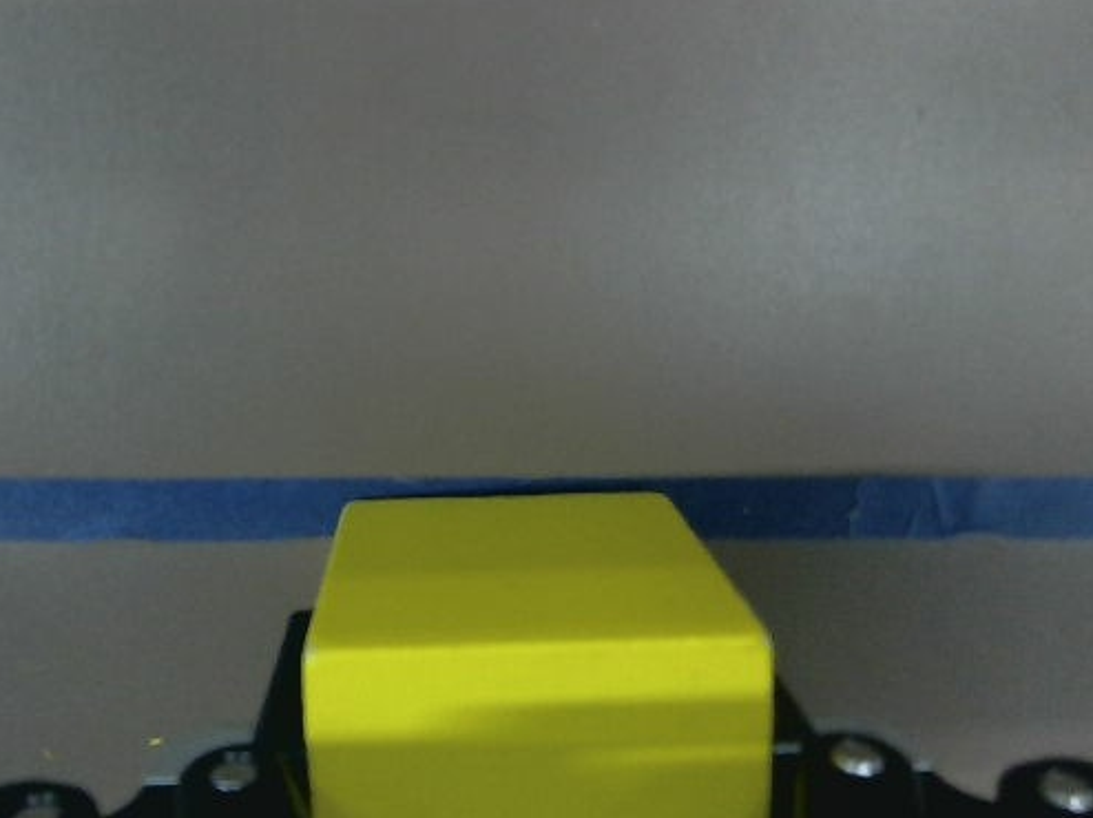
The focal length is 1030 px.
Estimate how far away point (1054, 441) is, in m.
0.160
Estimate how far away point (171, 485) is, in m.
0.160
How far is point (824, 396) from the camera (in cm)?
15.9
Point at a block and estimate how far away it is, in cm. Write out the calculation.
Pixel: (549, 657)
Edges: (304, 658), (771, 658)
Size in pixels = 771 - 304 = 467 px
True size ≈ 5.1 cm
Depth = focal length * true size / size in pixels = 1030 * 5.1 / 467 = 11.2 cm
